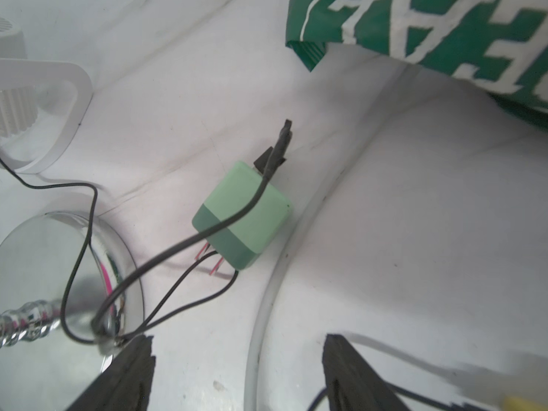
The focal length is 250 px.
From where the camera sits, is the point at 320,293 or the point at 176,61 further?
the point at 176,61

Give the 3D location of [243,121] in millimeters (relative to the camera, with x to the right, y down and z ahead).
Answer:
(-22, -53, 169)

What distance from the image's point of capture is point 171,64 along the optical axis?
0.186 m

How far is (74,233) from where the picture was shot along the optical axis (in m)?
0.163

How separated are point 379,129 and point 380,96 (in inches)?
0.72

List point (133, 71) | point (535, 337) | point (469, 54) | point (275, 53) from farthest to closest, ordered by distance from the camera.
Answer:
point (133, 71) > point (275, 53) > point (535, 337) > point (469, 54)

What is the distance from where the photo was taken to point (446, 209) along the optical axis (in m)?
0.141

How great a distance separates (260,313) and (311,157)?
0.094 m

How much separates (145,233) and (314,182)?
0.125 metres

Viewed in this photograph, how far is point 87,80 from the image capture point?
0.636 feet

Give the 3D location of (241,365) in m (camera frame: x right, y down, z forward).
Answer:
(-0.021, 0.091, 0.152)

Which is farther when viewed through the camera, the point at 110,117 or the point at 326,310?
the point at 110,117

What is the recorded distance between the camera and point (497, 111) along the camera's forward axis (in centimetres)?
14.1

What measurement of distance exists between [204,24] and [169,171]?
10.8 centimetres

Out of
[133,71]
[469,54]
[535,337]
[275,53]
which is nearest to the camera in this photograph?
[469,54]

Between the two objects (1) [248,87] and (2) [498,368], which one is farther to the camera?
(1) [248,87]

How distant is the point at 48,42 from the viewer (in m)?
0.223

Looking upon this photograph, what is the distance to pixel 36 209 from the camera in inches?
7.83

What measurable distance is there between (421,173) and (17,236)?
0.286 metres

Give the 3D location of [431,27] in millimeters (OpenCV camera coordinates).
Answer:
(57, -61, 100)

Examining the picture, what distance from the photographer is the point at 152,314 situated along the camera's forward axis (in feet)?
0.544

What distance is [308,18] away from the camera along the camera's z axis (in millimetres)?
120

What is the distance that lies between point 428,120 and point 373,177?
39 mm
